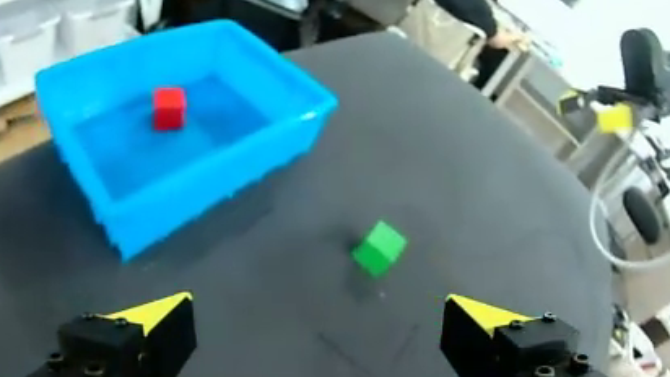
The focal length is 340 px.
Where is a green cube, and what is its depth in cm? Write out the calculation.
Position in the image: (381, 246)
Opposite edges: (364, 267), (396, 230)
Apparent size = sqrt((396 - 364)**2 + (267 - 230)**2) = 49 px
Real size ~ 4.2 cm
Depth = focal length * real size / apparent size = 340 * 4.2 / 49 = 29.1 cm
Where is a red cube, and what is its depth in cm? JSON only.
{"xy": [168, 99], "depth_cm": 29.0}
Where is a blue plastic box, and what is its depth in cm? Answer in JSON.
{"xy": [259, 112], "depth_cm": 37.1}
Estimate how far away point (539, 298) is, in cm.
34.3
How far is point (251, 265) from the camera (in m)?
0.252
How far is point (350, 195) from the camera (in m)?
0.343
